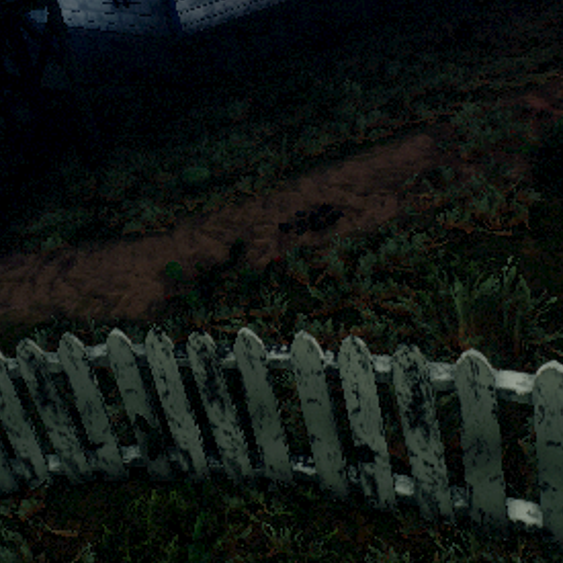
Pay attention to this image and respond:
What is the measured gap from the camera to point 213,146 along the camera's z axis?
806 cm

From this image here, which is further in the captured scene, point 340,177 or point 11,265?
point 340,177

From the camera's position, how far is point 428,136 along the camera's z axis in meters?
7.42

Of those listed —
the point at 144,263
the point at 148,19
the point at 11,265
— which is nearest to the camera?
the point at 144,263

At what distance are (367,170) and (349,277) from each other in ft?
6.36

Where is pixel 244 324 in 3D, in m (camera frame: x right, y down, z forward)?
(-0.30, 0.28, 4.98)

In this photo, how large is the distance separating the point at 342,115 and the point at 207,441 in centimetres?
525

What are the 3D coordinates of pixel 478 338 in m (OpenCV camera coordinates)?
(1.13, 0.29, 4.33)

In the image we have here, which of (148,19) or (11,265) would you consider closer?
(11,265)

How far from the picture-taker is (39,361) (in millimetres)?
3532

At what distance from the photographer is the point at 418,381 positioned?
3078 mm

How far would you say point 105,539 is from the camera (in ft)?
12.1

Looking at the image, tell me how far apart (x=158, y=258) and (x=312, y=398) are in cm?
314

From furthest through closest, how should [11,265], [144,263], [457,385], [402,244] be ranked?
[11,265], [144,263], [402,244], [457,385]

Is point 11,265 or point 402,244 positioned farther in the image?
point 11,265

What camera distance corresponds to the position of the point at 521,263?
5187 millimetres

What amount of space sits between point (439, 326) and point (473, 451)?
1.49 metres

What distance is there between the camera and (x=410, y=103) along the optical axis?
27.4 ft

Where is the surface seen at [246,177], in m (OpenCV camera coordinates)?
(-0.40, -1.16, 7.13)

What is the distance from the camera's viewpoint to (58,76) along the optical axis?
13.9 metres

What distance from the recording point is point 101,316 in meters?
5.45

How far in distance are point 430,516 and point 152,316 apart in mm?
2621

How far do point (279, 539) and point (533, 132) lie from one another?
496 cm
